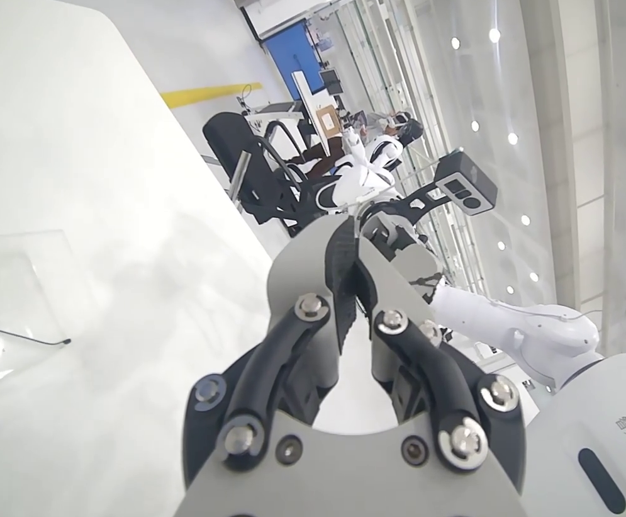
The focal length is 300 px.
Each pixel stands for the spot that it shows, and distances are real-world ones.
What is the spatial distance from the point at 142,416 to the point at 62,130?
0.314m

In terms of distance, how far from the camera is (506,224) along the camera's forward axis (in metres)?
5.270

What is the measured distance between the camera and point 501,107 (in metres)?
4.187

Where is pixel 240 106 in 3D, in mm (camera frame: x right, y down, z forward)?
(-781, -1631, 3219)

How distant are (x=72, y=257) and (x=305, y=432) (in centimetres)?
33.2

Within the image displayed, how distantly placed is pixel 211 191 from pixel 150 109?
0.553 feet

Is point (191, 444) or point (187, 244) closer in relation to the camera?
point (191, 444)

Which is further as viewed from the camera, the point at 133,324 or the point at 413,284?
the point at 133,324

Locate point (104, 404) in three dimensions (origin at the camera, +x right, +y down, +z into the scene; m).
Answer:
(-0.180, 0.126, 0.280)

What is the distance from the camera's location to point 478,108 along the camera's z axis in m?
4.628

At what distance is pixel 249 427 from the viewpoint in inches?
2.54

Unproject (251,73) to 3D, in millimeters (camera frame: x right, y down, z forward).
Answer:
(-866, -2589, 4125)

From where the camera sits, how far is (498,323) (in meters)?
0.506

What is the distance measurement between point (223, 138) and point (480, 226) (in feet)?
18.790

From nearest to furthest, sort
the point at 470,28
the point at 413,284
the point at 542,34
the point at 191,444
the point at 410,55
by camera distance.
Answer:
1. the point at 191,444
2. the point at 413,284
3. the point at 542,34
4. the point at 470,28
5. the point at 410,55

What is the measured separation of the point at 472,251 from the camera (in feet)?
19.213

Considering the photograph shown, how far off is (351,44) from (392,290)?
6492 millimetres

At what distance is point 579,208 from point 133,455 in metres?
5.271

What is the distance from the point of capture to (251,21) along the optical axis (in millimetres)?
4624

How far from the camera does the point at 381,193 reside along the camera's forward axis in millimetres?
363

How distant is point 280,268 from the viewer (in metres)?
0.108

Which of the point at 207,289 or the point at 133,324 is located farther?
the point at 207,289

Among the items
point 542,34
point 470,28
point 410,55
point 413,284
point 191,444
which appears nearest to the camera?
point 191,444
